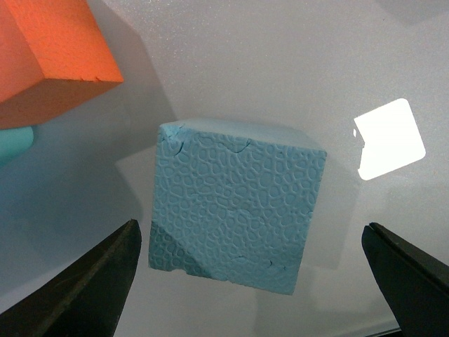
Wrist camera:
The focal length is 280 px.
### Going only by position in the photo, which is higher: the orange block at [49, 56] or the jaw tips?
The orange block at [49, 56].

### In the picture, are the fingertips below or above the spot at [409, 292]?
Above.

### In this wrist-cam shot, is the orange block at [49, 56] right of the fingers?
No.

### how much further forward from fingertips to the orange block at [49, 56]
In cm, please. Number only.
3.7

